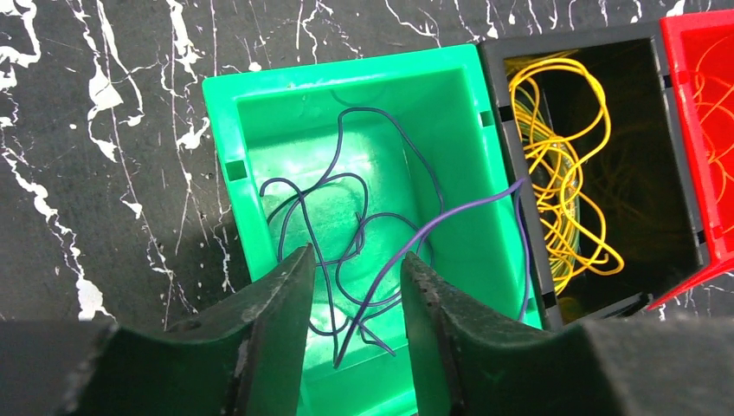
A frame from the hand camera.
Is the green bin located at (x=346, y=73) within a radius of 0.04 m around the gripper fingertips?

nope

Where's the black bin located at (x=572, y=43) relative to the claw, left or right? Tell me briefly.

Right, I think.

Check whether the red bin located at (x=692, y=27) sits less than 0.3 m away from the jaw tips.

yep

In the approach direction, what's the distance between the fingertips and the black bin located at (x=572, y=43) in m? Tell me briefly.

About 0.101 m, forward only.

